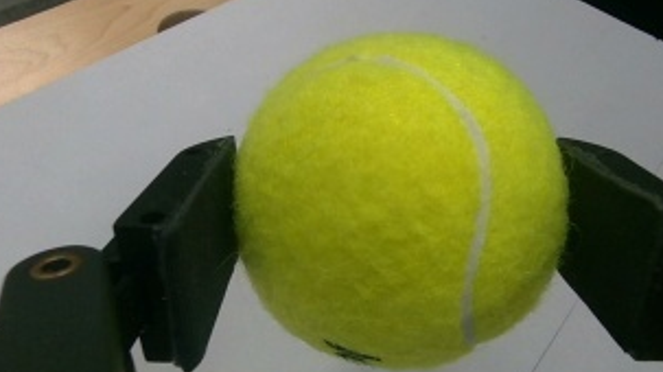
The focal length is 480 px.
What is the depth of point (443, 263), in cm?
8.2
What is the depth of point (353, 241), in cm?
8.3
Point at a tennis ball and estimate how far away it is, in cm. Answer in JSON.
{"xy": [399, 180], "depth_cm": 8.0}
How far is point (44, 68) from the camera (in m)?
0.315
